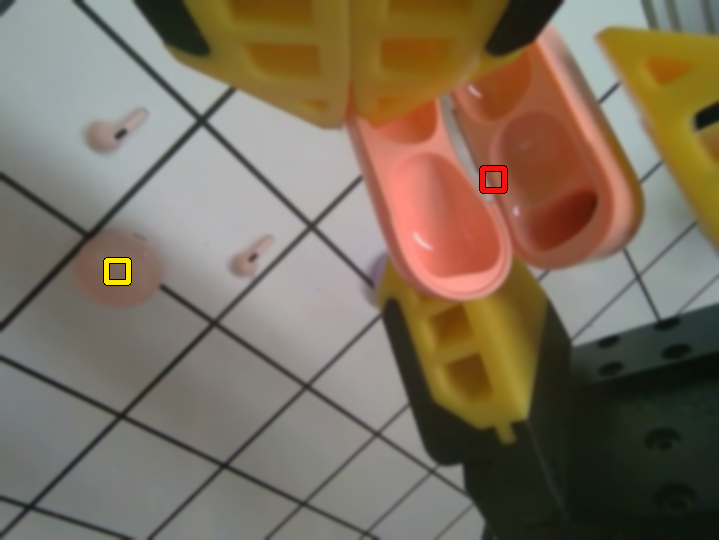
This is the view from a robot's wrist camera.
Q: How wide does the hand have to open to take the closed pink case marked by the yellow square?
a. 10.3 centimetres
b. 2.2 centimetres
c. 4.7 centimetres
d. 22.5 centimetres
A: c. 4.7 centimetres
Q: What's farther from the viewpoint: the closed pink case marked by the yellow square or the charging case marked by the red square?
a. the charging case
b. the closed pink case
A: b. the closed pink case
